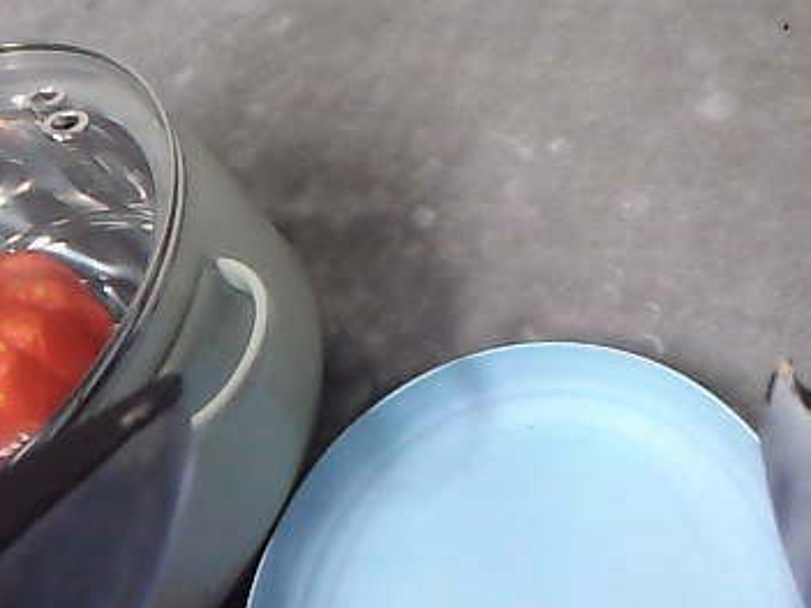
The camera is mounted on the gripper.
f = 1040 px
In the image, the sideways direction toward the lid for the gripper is left.
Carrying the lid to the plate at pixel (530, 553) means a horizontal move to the right in the frame.
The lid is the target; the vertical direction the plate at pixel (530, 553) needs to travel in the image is up.
